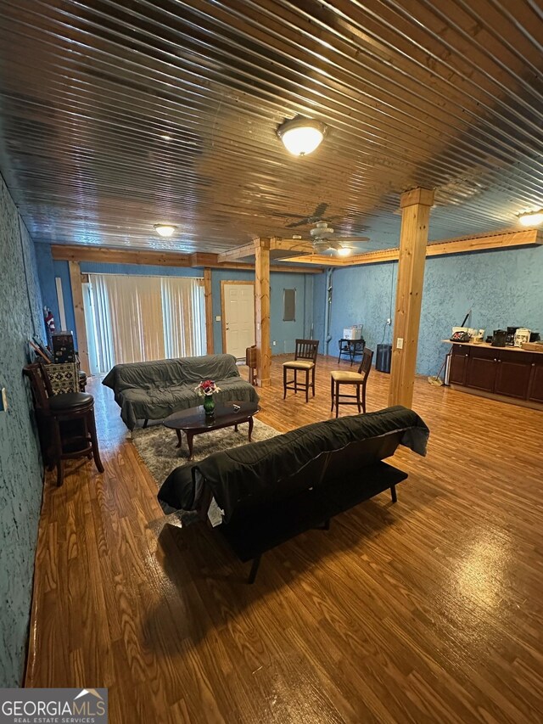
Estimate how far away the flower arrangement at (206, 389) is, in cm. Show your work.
Endpoints: (195, 388), (220, 388)
Real span ≈ 26.7 cm
Span in pixels = 220 - 195 = 25 px
Focal length ≈ 330 px
Depth = focal length * real span / span in pixels = 330 * 26.7 / 25 = 352.4 cm
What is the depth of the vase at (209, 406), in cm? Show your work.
Endpoints: (209, 395), (209, 418)
Real span ≈ 24.3 cm
Span in pixels = 418 - 395 = 23 px
Depth = focal length * real span / span in pixels = 330 * 24.3 / 23 = 348.7 cm
